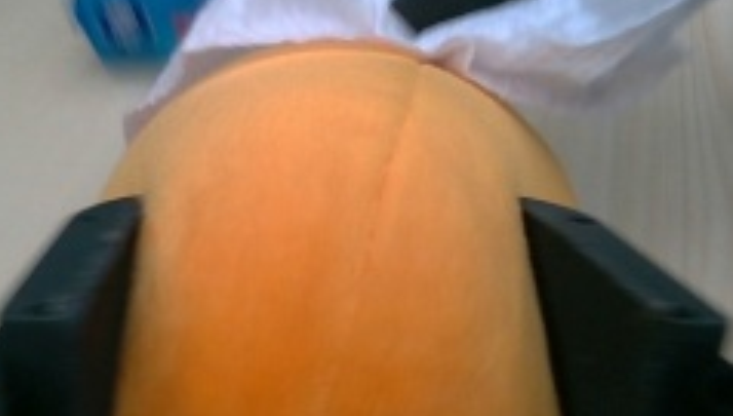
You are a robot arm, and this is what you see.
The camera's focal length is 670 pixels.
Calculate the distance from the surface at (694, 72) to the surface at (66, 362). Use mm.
287 mm

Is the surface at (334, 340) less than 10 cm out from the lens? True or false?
true

